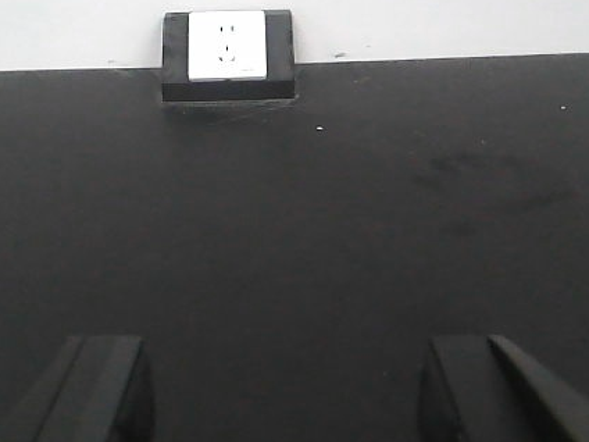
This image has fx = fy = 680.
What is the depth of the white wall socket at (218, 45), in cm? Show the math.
Real size ≈ 8.6 cm
Edges: (188, 45), (266, 45)
Apparent size = 266 - 188 = 78 px
Depth = focal length · real size / apparent size = 680 · 8.6 / 78 = 75.0 cm
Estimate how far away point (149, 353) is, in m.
0.476
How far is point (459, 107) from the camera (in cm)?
73.1
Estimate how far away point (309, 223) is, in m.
0.585
